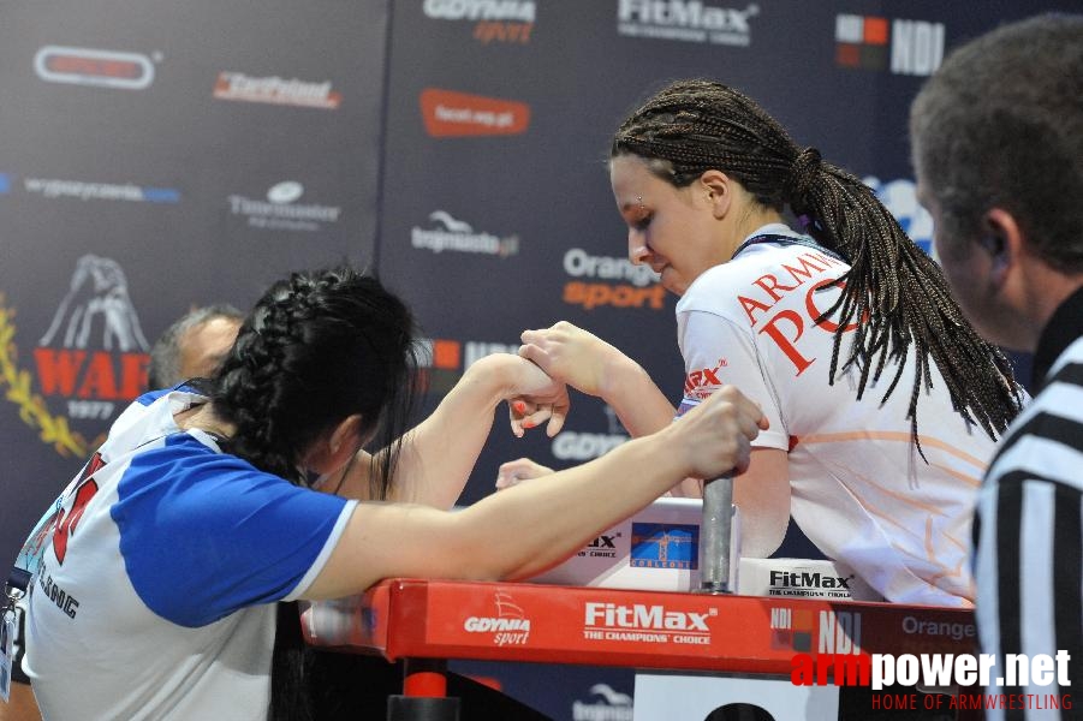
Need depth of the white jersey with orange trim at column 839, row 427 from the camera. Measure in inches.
Depth: 92.5 inches.
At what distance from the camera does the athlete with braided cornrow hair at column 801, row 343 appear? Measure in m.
About 2.357 metres.
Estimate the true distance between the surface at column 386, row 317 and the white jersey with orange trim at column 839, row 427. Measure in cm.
About 55.1 centimetres.
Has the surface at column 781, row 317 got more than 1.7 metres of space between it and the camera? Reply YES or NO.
YES.
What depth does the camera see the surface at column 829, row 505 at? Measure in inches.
93.1 inches.
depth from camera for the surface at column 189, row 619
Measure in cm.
That's 211.0 centimetres.
